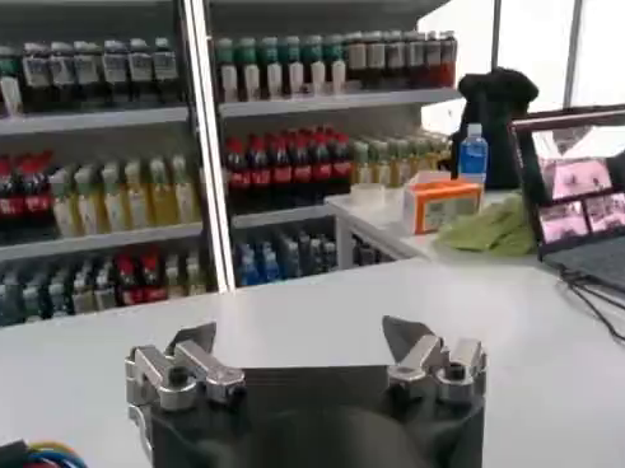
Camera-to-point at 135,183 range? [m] Depth: 1.28m.
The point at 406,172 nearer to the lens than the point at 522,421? no
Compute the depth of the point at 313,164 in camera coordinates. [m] It's about 1.44m away.
